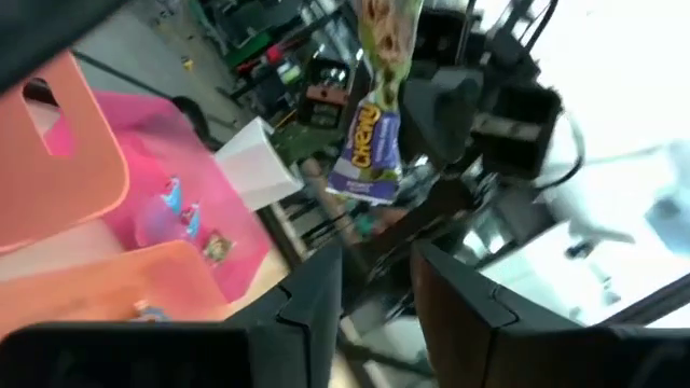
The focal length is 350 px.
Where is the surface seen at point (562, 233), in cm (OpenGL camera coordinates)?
(237.7, -40.1, -383.8)

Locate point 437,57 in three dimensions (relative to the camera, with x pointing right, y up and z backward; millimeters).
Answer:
(68, 105, -263)

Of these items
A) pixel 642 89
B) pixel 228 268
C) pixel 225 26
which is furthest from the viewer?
pixel 225 26

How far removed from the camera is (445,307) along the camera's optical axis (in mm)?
78

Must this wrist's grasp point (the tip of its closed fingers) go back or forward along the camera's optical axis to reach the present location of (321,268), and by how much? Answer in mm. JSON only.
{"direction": "back", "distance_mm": 27}

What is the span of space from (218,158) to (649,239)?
4401 mm

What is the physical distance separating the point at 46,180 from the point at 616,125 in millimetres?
3964

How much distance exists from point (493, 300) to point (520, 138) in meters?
0.204

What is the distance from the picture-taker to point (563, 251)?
385.2cm

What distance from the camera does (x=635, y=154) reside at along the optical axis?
3.115 metres

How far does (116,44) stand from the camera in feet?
9.409

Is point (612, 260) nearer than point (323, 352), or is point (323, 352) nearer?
point (323, 352)

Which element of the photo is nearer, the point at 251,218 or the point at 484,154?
the point at 484,154

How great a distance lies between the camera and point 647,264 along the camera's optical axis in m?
3.609

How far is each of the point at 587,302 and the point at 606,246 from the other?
65.4 cm

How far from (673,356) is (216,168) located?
1.778 feet

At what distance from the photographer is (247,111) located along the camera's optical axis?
5.480 metres

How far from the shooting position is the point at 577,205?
3.747 meters

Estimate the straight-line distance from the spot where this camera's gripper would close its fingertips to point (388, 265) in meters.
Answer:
0.588

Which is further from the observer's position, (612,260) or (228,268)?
(612,260)

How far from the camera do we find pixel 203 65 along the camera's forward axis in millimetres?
4875

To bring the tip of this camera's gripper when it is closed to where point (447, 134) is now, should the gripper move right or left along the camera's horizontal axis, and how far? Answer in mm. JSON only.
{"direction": "right", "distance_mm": 54}

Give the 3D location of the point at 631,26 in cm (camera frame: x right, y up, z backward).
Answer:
(217.6, 131.0, -265.2)

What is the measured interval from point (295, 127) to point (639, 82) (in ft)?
11.167

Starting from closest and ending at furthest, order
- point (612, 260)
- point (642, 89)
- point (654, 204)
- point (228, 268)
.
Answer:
point (228, 268) < point (642, 89) < point (654, 204) < point (612, 260)

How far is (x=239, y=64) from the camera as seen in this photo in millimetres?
5820

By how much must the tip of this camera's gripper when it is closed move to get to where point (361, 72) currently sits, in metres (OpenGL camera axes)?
(-0.003, 0.085, -0.075)
